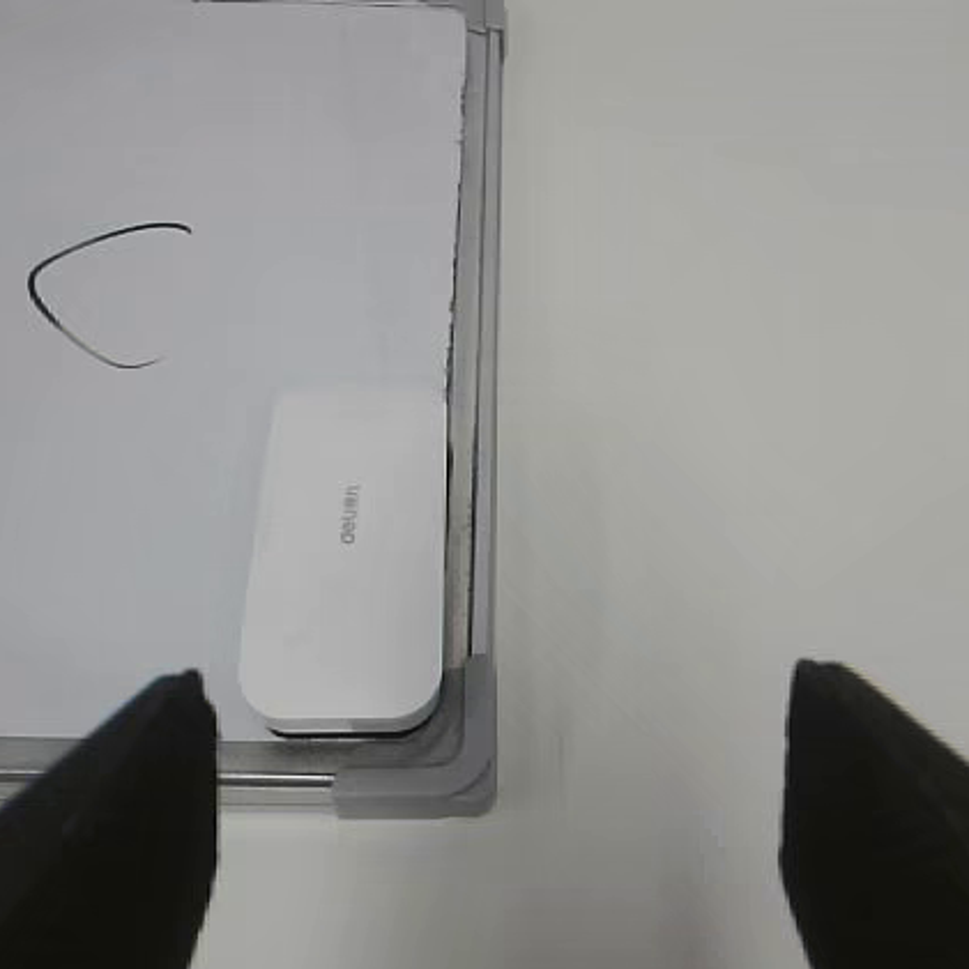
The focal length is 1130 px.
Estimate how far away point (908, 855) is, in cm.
9.2
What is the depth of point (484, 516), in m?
0.407
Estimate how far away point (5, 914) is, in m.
0.075
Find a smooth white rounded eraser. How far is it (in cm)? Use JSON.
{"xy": [346, 562], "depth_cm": 39.3}
